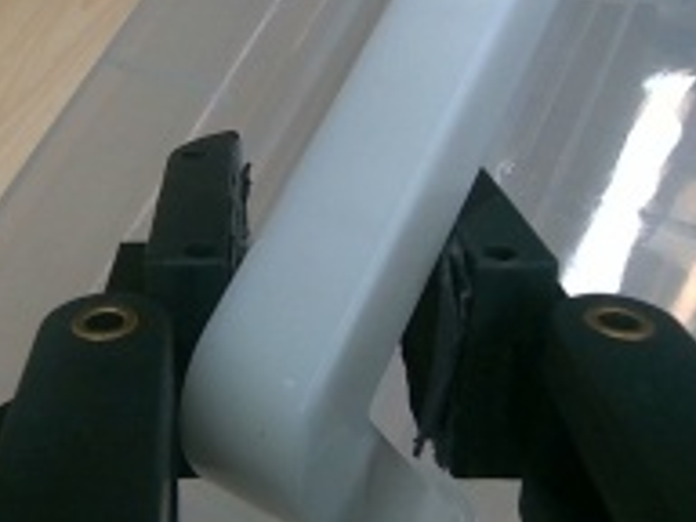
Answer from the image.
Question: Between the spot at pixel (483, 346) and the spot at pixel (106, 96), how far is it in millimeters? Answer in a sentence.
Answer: Between the spot at pixel (106, 96) and the spot at pixel (483, 346), the distance is 293mm.

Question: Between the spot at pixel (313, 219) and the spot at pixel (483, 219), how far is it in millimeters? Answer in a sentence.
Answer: Between the spot at pixel (483, 219) and the spot at pixel (313, 219), the distance is 21mm.

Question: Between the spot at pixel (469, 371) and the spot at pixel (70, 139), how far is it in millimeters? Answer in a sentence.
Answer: Between the spot at pixel (70, 139) and the spot at pixel (469, 371), the distance is 286mm.

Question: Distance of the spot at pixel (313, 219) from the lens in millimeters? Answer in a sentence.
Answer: The distance between the lens and the spot at pixel (313, 219) is 91mm.

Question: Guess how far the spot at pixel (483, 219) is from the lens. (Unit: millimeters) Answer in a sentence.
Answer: The spot at pixel (483, 219) lies at roughly 96mm from the camera.

